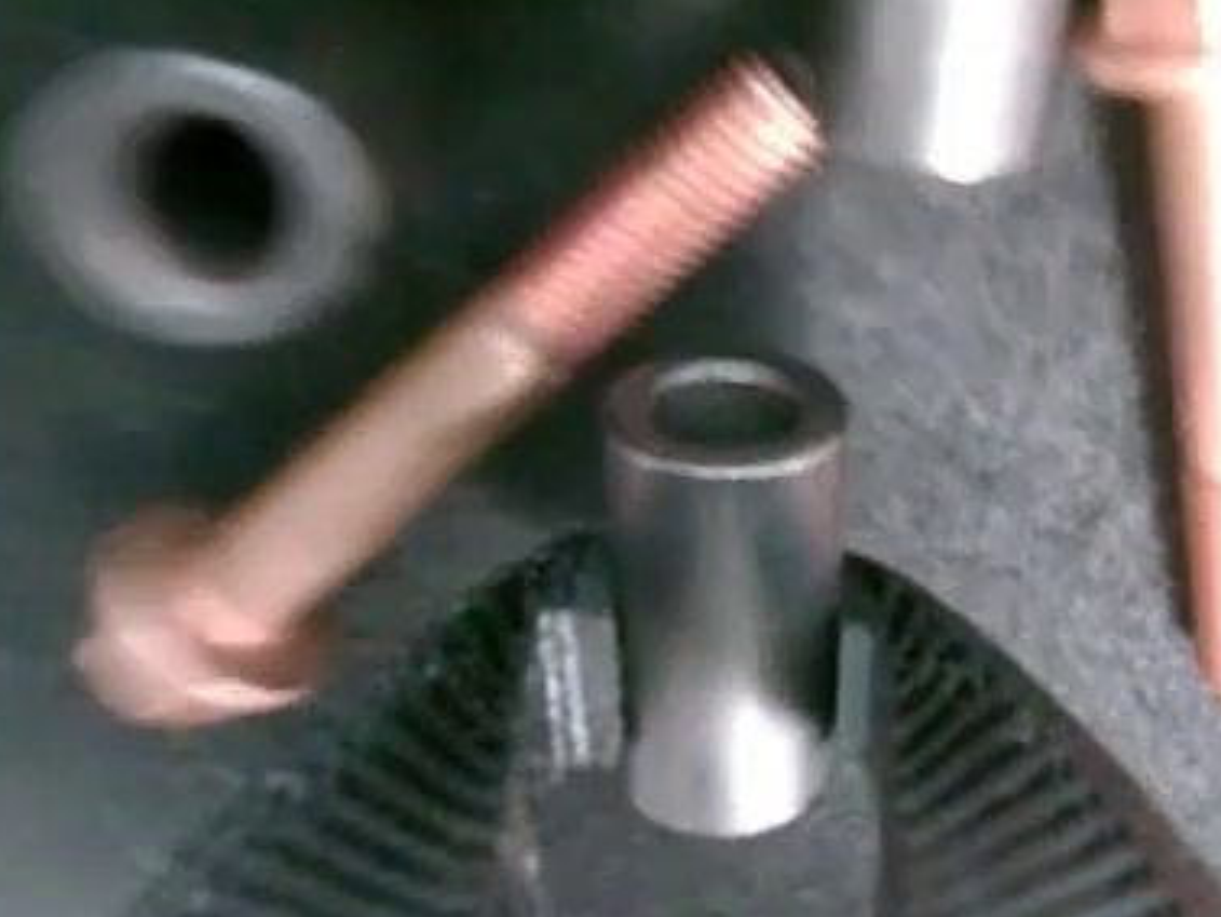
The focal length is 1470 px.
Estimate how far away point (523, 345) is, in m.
0.124
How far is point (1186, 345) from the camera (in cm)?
12.7
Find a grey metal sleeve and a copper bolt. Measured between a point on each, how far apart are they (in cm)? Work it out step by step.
Grey metal sleeve: pixel (730, 555), depth ≈ 11.2 cm
Copper bolt: pixel (451, 396), depth ≈ 12.6 cm
Gap in the image plane ≈ 2.7 cm
Depth gap = 12.6 - 11.2 = 1.4 cm
Distance = √(gap in the image plane² + depth gap²) = √(2.7² + 1.4²) = 3.0 cm
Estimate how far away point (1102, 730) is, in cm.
15.5
